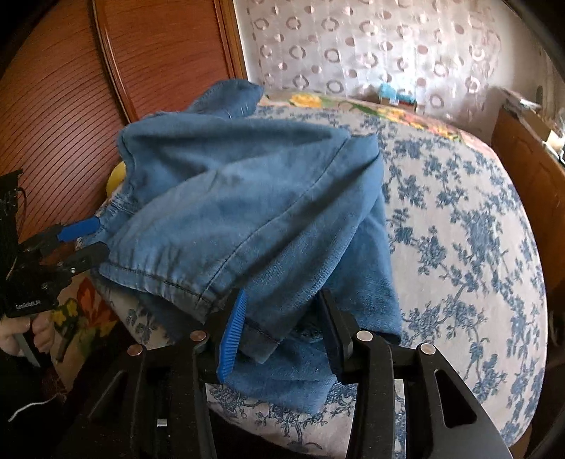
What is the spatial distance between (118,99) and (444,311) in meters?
1.017

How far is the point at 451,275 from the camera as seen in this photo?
209mm

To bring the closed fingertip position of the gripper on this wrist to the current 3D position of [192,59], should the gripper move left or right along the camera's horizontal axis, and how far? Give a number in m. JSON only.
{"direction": "left", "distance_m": 0.400}

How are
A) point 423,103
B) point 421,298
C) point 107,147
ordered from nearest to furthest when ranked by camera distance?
point 421,298 → point 107,147 → point 423,103

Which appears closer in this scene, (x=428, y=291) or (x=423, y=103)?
(x=428, y=291)

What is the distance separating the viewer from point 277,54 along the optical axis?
155.4 cm

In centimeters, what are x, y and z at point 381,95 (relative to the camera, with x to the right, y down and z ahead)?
(88.4, -128.8, 149.9)

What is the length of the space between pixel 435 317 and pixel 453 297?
38 millimetres

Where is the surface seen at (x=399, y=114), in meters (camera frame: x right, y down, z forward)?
(0.833, -0.888, 1.210)

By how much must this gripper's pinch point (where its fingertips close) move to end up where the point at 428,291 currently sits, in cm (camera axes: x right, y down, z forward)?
(16.5, 2.2, 7.6)

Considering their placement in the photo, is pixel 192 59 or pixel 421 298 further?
pixel 192 59

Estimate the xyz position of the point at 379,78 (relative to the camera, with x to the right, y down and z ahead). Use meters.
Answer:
(0.845, -1.394, 1.386)

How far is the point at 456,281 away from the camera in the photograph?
203mm

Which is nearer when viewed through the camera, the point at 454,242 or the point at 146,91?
the point at 454,242

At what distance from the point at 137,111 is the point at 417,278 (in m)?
0.936

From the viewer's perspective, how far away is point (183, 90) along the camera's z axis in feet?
2.364

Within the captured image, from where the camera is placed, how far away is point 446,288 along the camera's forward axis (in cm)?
20.2

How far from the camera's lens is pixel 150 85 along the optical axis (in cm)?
57.4

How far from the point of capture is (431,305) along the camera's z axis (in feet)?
0.642

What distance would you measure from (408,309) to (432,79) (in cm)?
203.9

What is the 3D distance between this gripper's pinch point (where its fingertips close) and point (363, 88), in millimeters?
2106

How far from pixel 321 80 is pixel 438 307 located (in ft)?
6.997

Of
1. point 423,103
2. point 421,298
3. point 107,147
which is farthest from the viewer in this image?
point 423,103

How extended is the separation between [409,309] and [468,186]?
286mm

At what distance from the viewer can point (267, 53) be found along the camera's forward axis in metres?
1.574

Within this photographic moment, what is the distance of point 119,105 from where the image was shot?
520 mm
